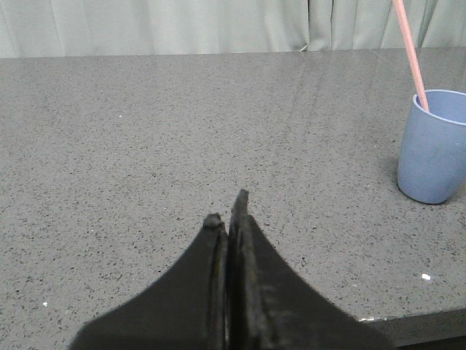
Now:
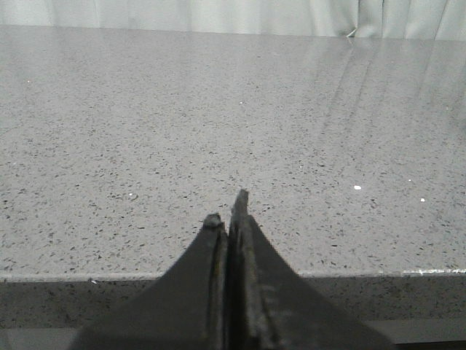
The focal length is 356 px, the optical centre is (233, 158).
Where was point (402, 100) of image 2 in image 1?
[339, 137]
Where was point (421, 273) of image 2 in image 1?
hidden
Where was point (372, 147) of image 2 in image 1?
[308, 198]
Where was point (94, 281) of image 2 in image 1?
out of view
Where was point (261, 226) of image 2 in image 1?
hidden
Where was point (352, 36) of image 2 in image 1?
[305, 50]
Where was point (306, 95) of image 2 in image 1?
[258, 138]
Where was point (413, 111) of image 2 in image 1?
[346, 151]
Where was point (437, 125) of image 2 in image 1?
[363, 166]
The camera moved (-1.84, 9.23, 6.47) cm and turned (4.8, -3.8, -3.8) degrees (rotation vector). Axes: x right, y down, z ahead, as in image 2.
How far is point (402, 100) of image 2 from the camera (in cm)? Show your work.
Match in image 1: (339, 137)
Lens distortion: small
Without the rotation = (339, 137) rotated by (-4.8, 3.8, 3.8) degrees = (365, 175)
Parallax in y = 175 − 100 = 75 px
Pixels from centre = 175 − 158 = 17 px
Depth = (focal length × move down − pixels from centre × move ahead) ÷ parallax = (356 × 9.23 − 17 × 6.47) ÷ 75 = (3285.88 − 109.99) ÷ 75 = 3175.89 ÷ 75 = 42.3 cm
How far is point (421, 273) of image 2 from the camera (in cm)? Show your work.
Match in image 1: hidden, so can't triangulate
Estimated depth ≈ 19.2 cm
